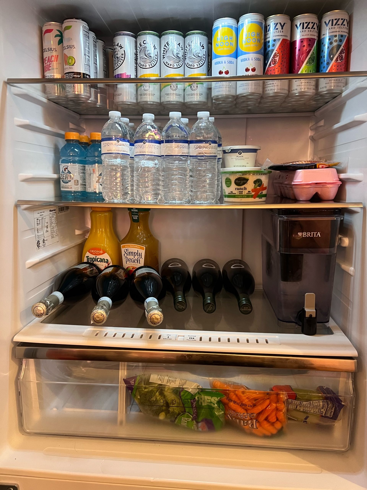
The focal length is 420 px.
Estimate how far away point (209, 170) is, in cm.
92.8
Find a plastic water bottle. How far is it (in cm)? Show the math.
Position in the image: (174, 161)
Edges: (174, 112), (175, 202)
Size in pixels = sqrt((175 - 174)**2 + (202 - 112)**2) = 90 px
Real size ~ 19.5 cm
Depth = focal length * real size / size in pixels = 420 * 19.5 / 90 = 91.0 cm
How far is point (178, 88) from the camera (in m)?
0.898
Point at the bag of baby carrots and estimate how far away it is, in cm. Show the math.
Position in the image: (252, 408)
Edges: (210, 385), (285, 423)
Size in pixels = sqrt((285 - 210)**2 + (423 - 385)**2) = 84 px
Real size ~ 16.2 cm
Depth = focal length * real size / size in pixels = 420 * 16.2 / 84 = 81.0 cm
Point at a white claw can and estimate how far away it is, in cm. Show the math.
Position in the image: (125, 68)
Edges: (124, 31), (125, 108)
Size in pixels = sqrt((125 - 124)**2 + (108 - 31)**2) = 77 px
Real size ~ 16.7 cm
Depth = focal length * real size / size in pixels = 420 * 16.7 / 77 = 91.1 cm
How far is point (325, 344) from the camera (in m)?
0.797
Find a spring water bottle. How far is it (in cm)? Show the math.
Position in the image: (115, 160)
Edges: (113, 111), (116, 202)
Size in pixels = sqrt((116 - 113)**2 + (202 - 111)**2) = 91 px
Real size ~ 20.5 cm
Depth = focal length * real size / size in pixels = 420 * 20.5 / 91 = 94.6 cm
